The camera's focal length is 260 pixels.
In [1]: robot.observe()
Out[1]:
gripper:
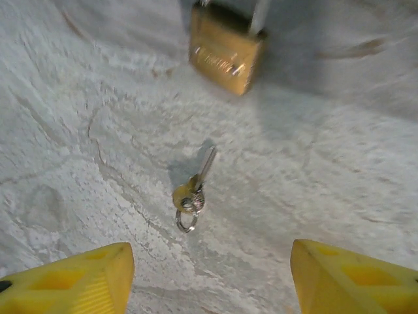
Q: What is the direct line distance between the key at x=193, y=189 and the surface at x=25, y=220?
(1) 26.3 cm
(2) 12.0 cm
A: (2) 12.0 cm
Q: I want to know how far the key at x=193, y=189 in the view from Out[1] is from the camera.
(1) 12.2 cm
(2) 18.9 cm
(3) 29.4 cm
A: (1) 12.2 cm
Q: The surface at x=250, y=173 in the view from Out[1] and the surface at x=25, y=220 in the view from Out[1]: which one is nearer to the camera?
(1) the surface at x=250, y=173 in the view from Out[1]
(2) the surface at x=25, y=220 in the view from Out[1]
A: (1) the surface at x=250, y=173 in the view from Out[1]
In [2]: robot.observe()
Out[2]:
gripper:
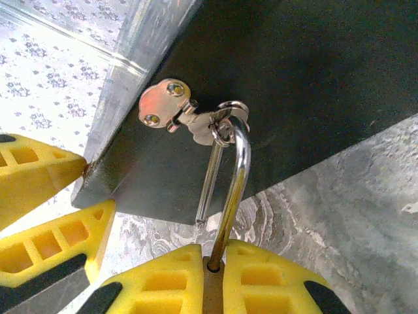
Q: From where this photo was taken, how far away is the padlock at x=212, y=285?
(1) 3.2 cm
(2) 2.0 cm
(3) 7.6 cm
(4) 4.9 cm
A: (3) 7.6 cm
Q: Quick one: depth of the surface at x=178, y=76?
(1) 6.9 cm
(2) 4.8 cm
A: (1) 6.9 cm
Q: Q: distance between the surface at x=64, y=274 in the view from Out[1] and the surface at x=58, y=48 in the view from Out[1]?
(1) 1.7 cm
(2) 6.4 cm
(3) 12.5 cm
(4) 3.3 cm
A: (3) 12.5 cm
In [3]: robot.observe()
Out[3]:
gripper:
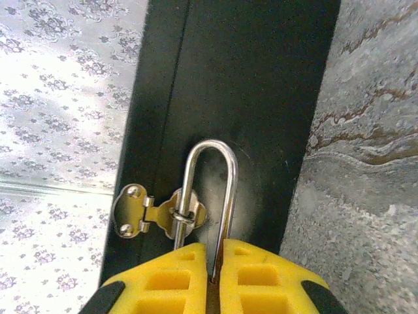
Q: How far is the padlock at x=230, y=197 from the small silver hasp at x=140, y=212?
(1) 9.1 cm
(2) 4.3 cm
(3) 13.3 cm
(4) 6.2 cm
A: (2) 4.3 cm
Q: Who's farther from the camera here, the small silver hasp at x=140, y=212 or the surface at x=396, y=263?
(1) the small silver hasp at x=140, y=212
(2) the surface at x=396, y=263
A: (1) the small silver hasp at x=140, y=212
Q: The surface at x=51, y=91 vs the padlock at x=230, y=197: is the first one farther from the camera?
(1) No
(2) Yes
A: (2) Yes
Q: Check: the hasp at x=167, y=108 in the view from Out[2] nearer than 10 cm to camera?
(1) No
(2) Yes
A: (2) Yes
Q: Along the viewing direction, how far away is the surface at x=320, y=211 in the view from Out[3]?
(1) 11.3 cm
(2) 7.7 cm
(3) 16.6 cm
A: (1) 11.3 cm
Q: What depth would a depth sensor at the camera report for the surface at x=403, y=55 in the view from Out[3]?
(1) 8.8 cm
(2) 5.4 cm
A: (1) 8.8 cm
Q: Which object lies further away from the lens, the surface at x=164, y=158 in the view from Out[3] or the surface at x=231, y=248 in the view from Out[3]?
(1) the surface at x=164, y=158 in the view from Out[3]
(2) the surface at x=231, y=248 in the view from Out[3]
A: (1) the surface at x=164, y=158 in the view from Out[3]
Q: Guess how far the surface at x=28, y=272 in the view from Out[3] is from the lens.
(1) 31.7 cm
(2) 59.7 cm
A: (2) 59.7 cm
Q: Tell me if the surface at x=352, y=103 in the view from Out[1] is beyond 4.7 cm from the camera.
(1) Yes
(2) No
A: (1) Yes
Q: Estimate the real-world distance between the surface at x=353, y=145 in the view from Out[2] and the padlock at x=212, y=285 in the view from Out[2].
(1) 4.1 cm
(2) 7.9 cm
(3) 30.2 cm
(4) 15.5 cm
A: (2) 7.9 cm
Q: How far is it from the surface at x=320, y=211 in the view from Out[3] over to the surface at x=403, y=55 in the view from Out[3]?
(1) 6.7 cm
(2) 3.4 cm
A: (1) 6.7 cm
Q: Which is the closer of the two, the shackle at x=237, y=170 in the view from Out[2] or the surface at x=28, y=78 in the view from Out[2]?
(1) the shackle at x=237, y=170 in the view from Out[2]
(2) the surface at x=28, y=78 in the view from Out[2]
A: (1) the shackle at x=237, y=170 in the view from Out[2]
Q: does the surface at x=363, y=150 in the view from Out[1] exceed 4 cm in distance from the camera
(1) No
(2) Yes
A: (2) Yes
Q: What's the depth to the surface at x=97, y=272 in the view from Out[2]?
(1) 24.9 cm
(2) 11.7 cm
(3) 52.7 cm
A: (2) 11.7 cm
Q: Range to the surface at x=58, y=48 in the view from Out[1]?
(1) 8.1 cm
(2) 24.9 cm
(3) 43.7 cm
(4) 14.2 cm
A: (4) 14.2 cm
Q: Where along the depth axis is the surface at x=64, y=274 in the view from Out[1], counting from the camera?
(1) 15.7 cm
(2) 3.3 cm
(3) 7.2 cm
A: (3) 7.2 cm
